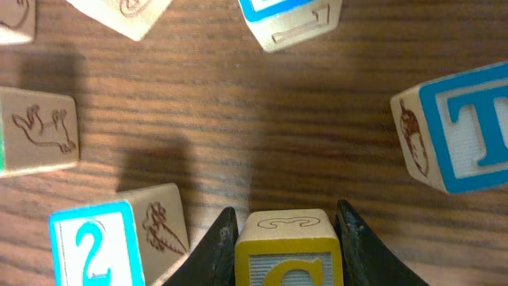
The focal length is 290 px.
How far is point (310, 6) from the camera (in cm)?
8.4
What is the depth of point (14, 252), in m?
0.12
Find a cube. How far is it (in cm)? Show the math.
Location: (481, 141)
Opposite edges: (462, 73), (492, 186)
Apparent span = √((492 - 462)² + (186 - 73)²) = 117 px
True span ≈ 3.0 cm
Depth = focal length × true span / apparent span = 290 × 3.0 / 117 = 7.4 cm
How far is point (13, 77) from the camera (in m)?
0.13
